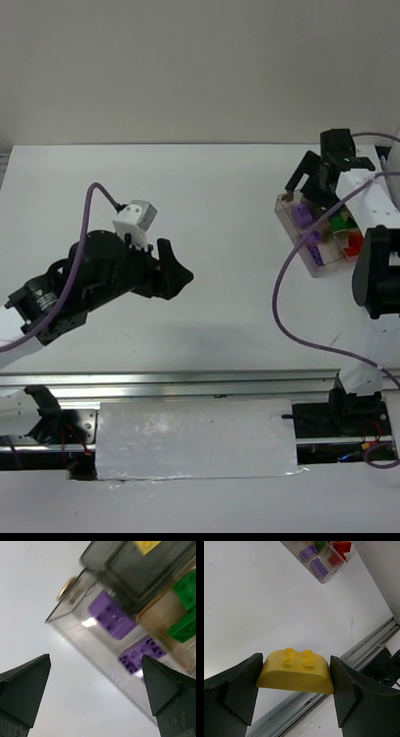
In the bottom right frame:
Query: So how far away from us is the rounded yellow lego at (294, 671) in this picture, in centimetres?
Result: About 12.0 centimetres.
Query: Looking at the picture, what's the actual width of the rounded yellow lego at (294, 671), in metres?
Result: About 0.035 metres.
